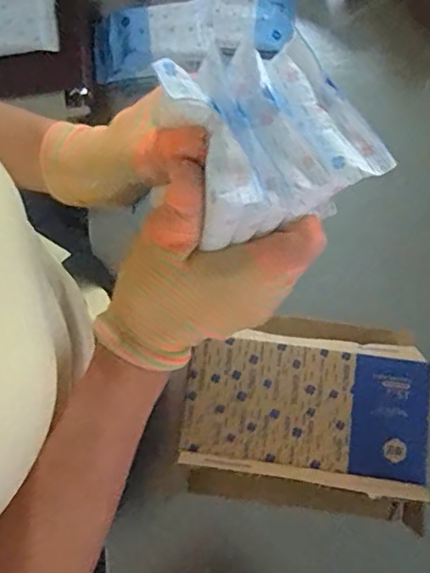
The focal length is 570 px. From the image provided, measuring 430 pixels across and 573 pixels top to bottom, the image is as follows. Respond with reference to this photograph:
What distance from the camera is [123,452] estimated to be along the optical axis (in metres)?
0.326

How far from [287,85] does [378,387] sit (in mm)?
395

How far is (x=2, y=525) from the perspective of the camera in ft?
0.986

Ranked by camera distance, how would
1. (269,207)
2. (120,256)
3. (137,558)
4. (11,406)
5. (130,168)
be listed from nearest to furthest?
(11,406) → (269,207) → (130,168) → (120,256) → (137,558)

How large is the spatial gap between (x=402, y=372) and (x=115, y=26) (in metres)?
0.547

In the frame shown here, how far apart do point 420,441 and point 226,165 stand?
16.83 inches

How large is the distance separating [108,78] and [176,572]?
0.707 m

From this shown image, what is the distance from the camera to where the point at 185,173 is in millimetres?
266

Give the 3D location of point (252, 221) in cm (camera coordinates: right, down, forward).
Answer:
(1.7, -3.0, 26.5)

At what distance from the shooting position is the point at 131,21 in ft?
2.360

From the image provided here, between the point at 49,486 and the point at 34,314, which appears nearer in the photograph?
the point at 34,314

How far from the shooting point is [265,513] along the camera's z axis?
889 mm

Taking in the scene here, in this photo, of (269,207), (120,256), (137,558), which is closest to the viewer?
(269,207)

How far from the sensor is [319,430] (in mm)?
571

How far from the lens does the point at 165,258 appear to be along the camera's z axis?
0.288 metres

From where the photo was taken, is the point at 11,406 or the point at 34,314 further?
the point at 34,314

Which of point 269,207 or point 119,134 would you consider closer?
point 269,207

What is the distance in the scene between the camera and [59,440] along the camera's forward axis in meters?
0.318

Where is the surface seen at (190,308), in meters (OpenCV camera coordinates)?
(-0.013, 0.012, 0.297)

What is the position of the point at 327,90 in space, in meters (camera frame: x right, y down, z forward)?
(0.054, -0.093, 0.272)

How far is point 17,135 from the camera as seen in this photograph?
343mm

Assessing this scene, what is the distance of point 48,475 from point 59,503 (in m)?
0.016

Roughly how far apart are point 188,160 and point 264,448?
1.228 feet
